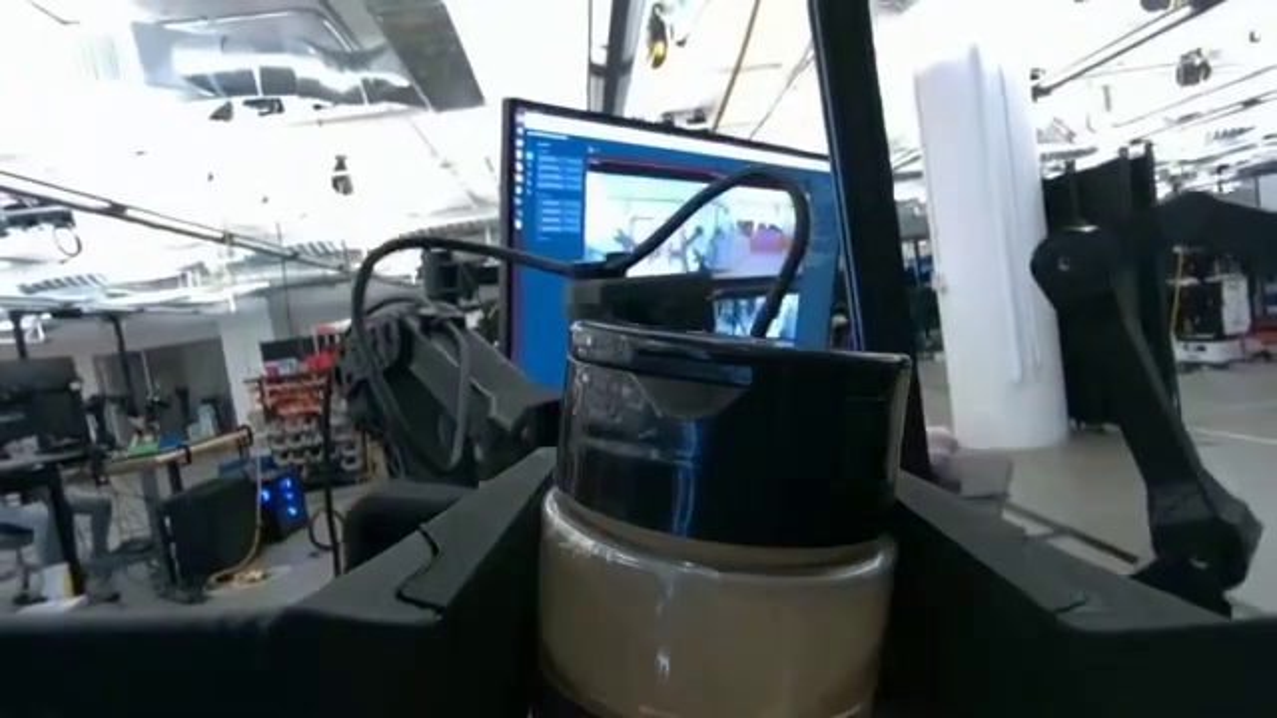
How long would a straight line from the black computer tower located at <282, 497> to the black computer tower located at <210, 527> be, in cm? Best guess: 65.6 cm.
